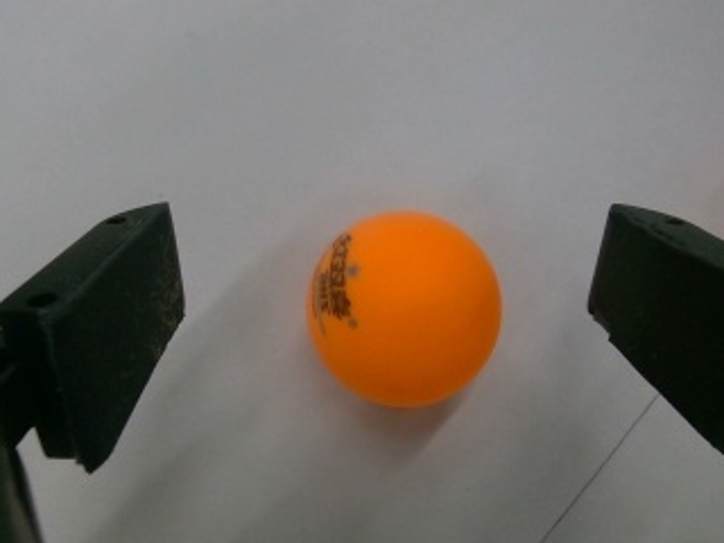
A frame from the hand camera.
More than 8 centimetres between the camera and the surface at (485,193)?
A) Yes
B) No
A
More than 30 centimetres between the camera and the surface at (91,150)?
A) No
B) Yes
A
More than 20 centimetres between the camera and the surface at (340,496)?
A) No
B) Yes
A
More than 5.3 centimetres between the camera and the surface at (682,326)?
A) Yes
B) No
A
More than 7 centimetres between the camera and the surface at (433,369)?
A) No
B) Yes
B
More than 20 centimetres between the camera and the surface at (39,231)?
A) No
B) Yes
A
